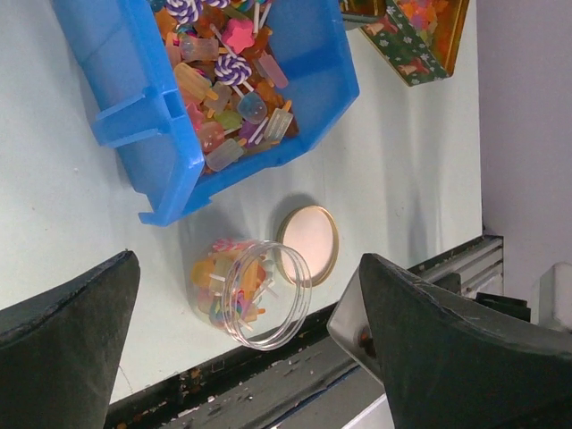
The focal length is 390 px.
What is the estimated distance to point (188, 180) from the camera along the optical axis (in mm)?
198

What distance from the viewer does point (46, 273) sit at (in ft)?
0.782

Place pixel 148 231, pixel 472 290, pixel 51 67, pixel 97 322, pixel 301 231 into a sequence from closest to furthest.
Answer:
pixel 97 322
pixel 51 67
pixel 148 231
pixel 301 231
pixel 472 290

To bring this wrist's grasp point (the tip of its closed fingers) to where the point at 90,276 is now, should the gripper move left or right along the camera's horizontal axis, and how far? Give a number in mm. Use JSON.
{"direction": "left", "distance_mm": 43}

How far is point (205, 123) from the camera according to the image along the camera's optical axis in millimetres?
267

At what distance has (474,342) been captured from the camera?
0.076 m

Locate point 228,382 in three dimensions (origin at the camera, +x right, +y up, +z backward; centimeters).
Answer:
(-5.3, -15.4, -34.7)

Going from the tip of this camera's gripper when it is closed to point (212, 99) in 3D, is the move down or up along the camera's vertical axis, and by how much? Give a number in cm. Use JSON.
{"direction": "up", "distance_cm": 10.1}

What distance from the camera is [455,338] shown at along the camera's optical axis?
0.083m

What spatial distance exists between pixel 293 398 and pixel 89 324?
34.8 cm

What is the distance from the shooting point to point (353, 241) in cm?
46.8

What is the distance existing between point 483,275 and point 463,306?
0.722 metres

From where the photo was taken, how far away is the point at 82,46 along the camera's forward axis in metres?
0.230

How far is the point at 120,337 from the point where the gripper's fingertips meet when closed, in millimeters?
52

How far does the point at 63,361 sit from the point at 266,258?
0.284 metres

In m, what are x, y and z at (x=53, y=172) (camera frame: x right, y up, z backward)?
(-0.153, 0.027, -0.239)

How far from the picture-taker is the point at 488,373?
7.2cm

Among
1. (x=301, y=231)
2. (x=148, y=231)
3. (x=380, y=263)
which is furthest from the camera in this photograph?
(x=301, y=231)

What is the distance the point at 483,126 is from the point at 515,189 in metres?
0.136

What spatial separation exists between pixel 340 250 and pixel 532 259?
52.0 centimetres

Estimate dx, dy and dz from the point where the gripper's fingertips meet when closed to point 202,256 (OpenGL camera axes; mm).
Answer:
(-55, -17, -167)

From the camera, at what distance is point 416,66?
1.622 feet

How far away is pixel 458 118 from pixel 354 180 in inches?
11.77

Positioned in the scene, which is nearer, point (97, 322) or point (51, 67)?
point (97, 322)

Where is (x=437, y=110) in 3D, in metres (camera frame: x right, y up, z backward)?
(0.228, 0.158, -0.602)

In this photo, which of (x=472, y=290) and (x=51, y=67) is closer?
(x=51, y=67)

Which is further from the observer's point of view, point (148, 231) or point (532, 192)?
point (532, 192)
